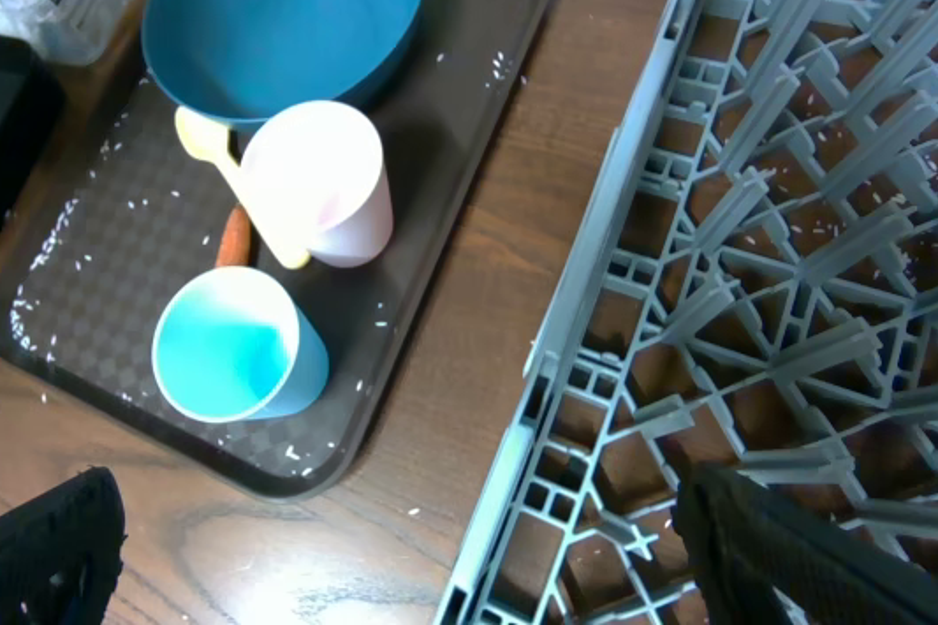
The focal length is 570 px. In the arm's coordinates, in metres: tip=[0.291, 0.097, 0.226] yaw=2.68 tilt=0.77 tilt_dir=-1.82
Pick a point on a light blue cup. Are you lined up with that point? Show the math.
Light blue cup: at (241, 360)
Spot straight below the gripper: (480, 501)
Error right in the picture ≈ -0.136 m
Error up in the picture ≈ 0.080 m
Picture right, in the arm's axes = (cos(yaw), sin(yaw)) = (cos(2.68), sin(2.68)) = (-0.895, 0.445)
Picture up, in the arm's axes = (-sin(yaw), cos(yaw)) = (-0.445, -0.895)
Move = error right × picture right + error up × picture up = -0.136 × (-0.895, 0.445) + 0.080 × (-0.445, -0.895) = (0.086, -0.132) m
New position = tip + move = (0.291, 0.097) + (0.086, -0.132) = (0.377, -0.035) m
Length of the move = √(0.086² + (-0.132)²) = 0.158 m
Lined up (within 0.02 m)? 0.158 ≥ 0.02, so no
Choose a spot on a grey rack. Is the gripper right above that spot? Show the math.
Grey rack: at (847, 351)
Spot straight below the gripper: (480, 501)
Error right in the picture ≈ 0.154 m
Error up in the picture ≈ 0.058 m
Picture right, in the arm's axes = (cos(yaw), sin(yaw)) = (cos(2.68), sin(2.68)) = (-0.895, 0.445)
Picture up, in the arm's axes = (-sin(yaw), cos(yaw)) = (-0.445, -0.895)
Move = error right × picture right + error up × picture up = 0.154 × (-0.895, 0.445) + 0.058 × (-0.445, -0.895) = (-0.164, 0.017) m
New position = tip + move = (0.291, 0.097) + (-0.164, 0.017) = (0.127, 0.114) m
Length of the move = √((-0.164)² + 0.017²) = 0.165 m
Lined up (within 0.02 m)? 0.165 ≥ 0.02, so no
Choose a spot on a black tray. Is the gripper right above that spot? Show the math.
Black tray: at (92, 307)
Spot straight below the gripper: (480, 501)
Error right in the picture ≈ -0.262 m
Error up in the picture ≈ 0.127 m
Picture right, in the arm's axes = (cos(yaw), sin(yaw)) = (cos(2.68), sin(2.68)) = (-0.895, 0.445)
Picture up, in the arm's axes = (-sin(yaw), cos(yaw)) = (-0.445, -0.895)
Move = error right × picture right + error up × picture up = -0.262 × (-0.895, 0.445) + 0.127 × (-0.445, -0.895) = (0.178, -0.230) m
New position = tip + move = (0.291, 0.097) + (0.178, -0.230) = (0.469, -0.133) m
Length of the move = √(0.178² + (-0.230)²) = 0.291 m
Lined up (within 0.02 m)? 0.291 ≥ 0.02, so no
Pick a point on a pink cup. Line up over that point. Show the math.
Pink cup: at (315, 176)
Spot straight below the gripper: (480, 501)
Error right in the picture ≈ -0.085 m
Error up in the picture ≈ 0.184 m
Picture right, in the arm's axes = (cos(yaw), sin(yaw)) = (cos(2.68), sin(2.68)) = (-0.895, 0.445)
Picture up, in the arm's axes = (-sin(yaw), cos(yaw)) = (-0.445, -0.895)
Move = error right × picture right + error up × picture up = -0.085 × (-0.895, 0.445) + 0.184 × (-0.445, -0.895) = (-0.006, -0.203) m
New position = tip + move = (0.291, 0.097) + (-0.006, -0.203) = (0.285, -0.106) m
Length of the move = √((-0.006)² + (-0.203)²) = 0.203 m
Lined up before moving (within 0.02 m)? 0.203 ≥ 0.02, so no
